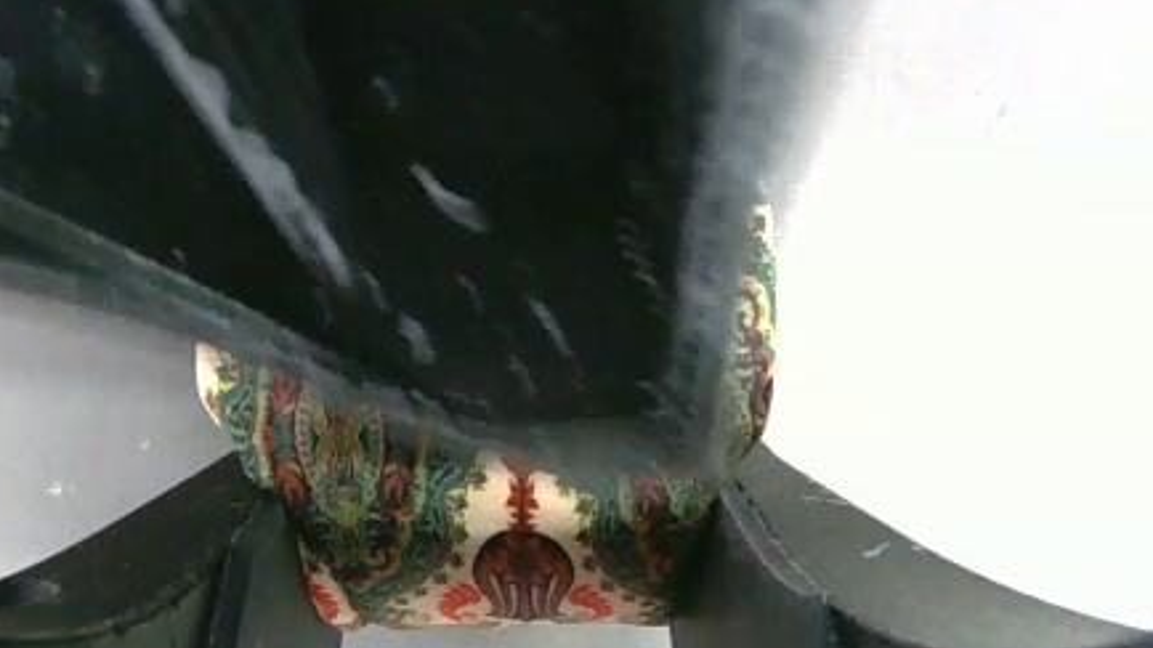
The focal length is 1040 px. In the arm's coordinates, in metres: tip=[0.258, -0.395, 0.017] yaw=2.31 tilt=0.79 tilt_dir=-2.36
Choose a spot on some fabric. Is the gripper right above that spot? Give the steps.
Fabric: pixel (418, 532)
Spot straight below the gripper: (506, 400)
Gap right in the picture ≈ -0.006 m
Gap up in the picture ≈ -0.002 m
Picture right, in the arm's axes = (cos(yaw), sin(yaw)) = (cos(2.31), sin(2.31)) = (-0.674, 0.739)
Picture up, in the arm's axes = (-sin(yaw), cos(yaw)) = (-0.739, -0.674)
Move = gap right × picture right + gap up × picture up = -0.006 × (-0.674, 0.739) + (-0.002) × (-0.739, -0.674) = (0.006, -0.003) m
Target = tip + move = (0.258, -0.395) + (0.006, -0.003) = (0.264, -0.398) m
Length of the move = √(0.006² + (-0.003)²) = 0.007 m
Lined up (within 0.02 m)? 0.007 < 0.02, so yes
